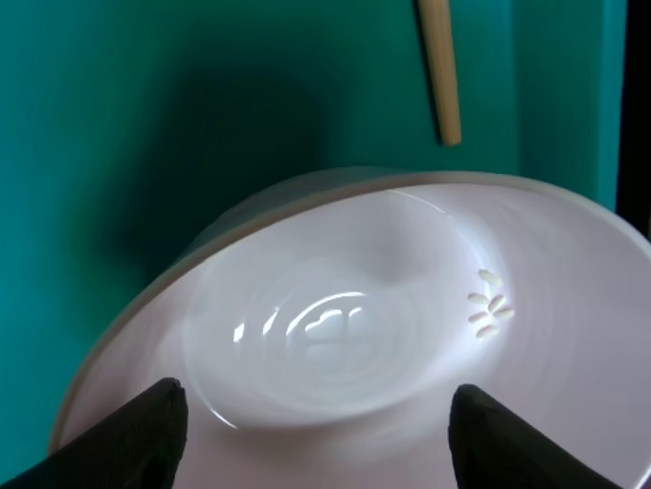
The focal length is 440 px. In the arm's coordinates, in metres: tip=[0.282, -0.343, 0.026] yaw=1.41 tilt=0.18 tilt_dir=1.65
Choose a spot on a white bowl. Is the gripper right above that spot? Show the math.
White bowl: pixel (346, 319)
Where the gripper would land: (297, 322)
Offset right in the picture ≈ 0.013 m
Offset up in the picture ≈ -0.001 m
Picture right, in the arm's axes = (cos(yaw), sin(yaw)) = (cos(1.41), sin(1.41)) = (0.160, 0.987)
Picture up, in the arm's axes = (-sin(yaw), cos(yaw)) = (-0.987, 0.160)
Move = offset right × picture right + offset up × picture up = 0.013 × (0.160, 0.987) + (-0.001) × (-0.987, 0.160) = (0.003, 0.013) m
New position = tip + move = (0.282, -0.343) + (0.003, 0.013) = (0.285, -0.330) m
Length of the move = √(0.003² + 0.013²) = 0.013 m
Lined up (within 0.02 m)? 0.013 < 0.02, so yes
